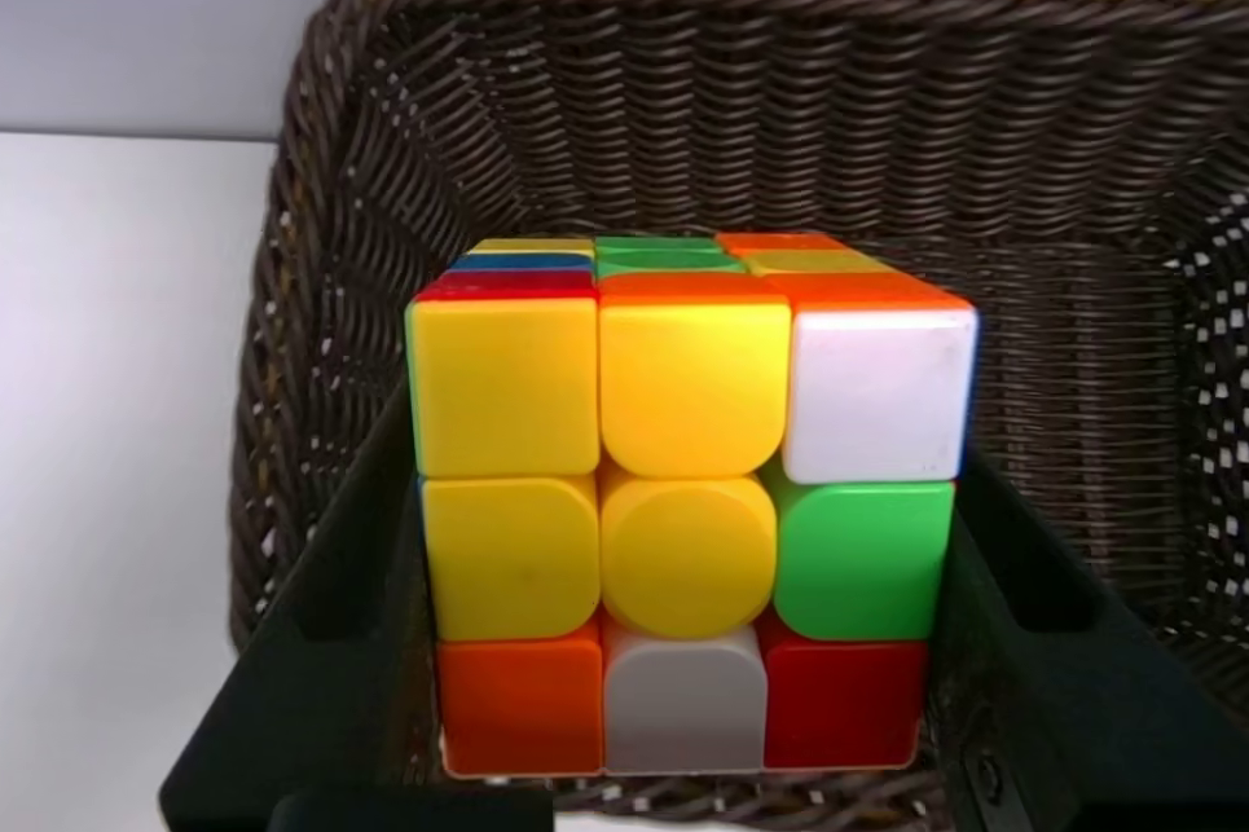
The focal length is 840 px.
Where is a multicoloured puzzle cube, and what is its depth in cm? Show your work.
Position in the image: (685, 497)
Opposite edges: (424, 508), (952, 499)
Span in pixels = √((952 − 424)² + (508 − 499)²) = 528 px
True span ≈ 6.0 cm
Depth = focal length × true span ÷ span in pixels = 840 × 6.0 ÷ 528 = 9.5 cm
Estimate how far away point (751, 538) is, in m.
0.095
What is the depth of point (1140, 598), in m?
0.258
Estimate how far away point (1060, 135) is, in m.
0.237
